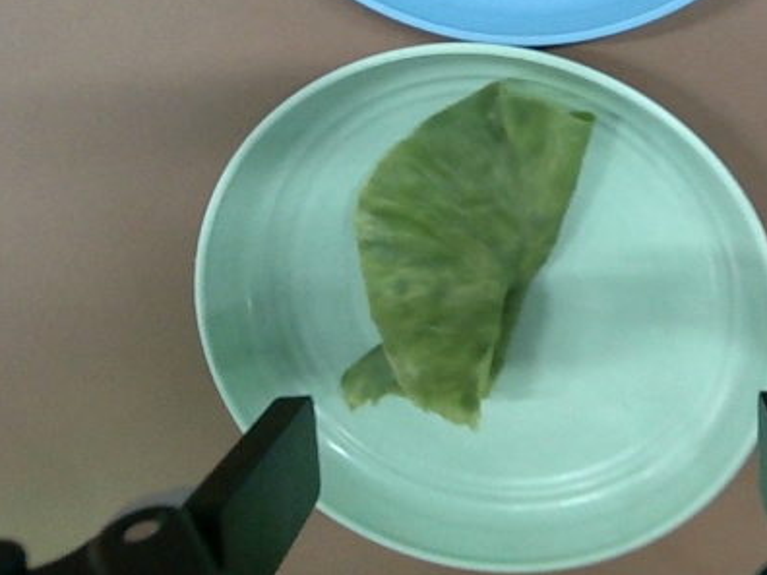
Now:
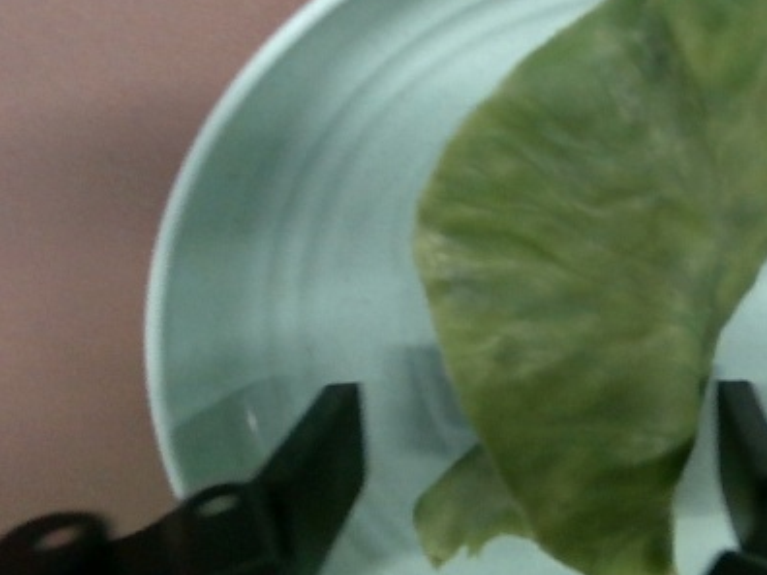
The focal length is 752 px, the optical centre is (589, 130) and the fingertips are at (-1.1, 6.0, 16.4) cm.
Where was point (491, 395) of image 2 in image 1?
[388, 307]
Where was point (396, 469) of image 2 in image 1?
[333, 350]
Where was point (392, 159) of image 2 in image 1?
[348, 166]
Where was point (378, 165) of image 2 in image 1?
[340, 169]
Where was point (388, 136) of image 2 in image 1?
[346, 153]
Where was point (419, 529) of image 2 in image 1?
[343, 388]
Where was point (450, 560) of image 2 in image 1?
[360, 407]
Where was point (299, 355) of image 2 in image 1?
[283, 273]
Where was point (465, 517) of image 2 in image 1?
[371, 383]
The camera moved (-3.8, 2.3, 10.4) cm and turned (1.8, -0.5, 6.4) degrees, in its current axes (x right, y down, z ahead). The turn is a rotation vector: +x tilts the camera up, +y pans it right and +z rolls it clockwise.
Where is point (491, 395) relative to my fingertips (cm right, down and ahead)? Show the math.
In image 1: (388, 307)
Lens distortion: small
Corrected for the turn = (388, 307) rotated by (-1.8, 0.5, -6.4) degrees = (416, 353)
Disparity in x = 416 - 491 = -75 px
Pixels from centre = 416 - 589 = -173 px
Depth = (focal length * move right - pixels from centre * move ahead) / disparity = (752 * (-3.8) - (-173) * 10.4) / (-75) = (-2857.6 - (-1799.2)) / (-75) = -1058.4 / (-75) = 14.1 cm
Right of the camera = (x - centre x) * depth / focal length = (491 - 589) * 14.1 / 752 = -1.8 cm
Down from the camera = (y - centre y) * depth / focal length = (395 - 130) * 14.1 / 752 = 5.0 cm
Offset = (right, down, depth) - fingertips = (-1.8, 5.0, 14.1) - (-1.1, 6.0, 16.4) = (-0.7, -1.0, -2.3) cm
Would the fingertips close on that exact spot? maybe
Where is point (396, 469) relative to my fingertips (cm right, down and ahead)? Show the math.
In image 1: (333, 350)
Lens distortion: small
Corrected for the turn = (333, 350) rotated by (-1.8, 0.5, -6.4) degrees = (365, 402)
Disparity in y = 402 - 469 = -67 px
Pixels from centre = 402 - 130 = 272 px
Depth = (focal length * move down - pixels from centre * move ahead) / disparity = (752 * 2.3 - 272 * 10.4) / (-67) = (1729.6 - 2828.8) / (-67) = -1099.2 / (-67) = 16.4 cm
Right of the camera = (x - centre x) * depth / focal length = (396 - 589) * 16.4 / 752 = -4.2 cm
Down from the camera = (y - centre y) * depth / focal length = (469 - 130) * 16.4 / 752 = 7.4 cm
Offset = (right, down, depth) - fingertips = (-4.2, 7.4, 16.4) - (-1.1, 6.0, 16.4) = (-3.1, 1.4, 0.0) cm
Would the fingertips close on that exact spot? maybe
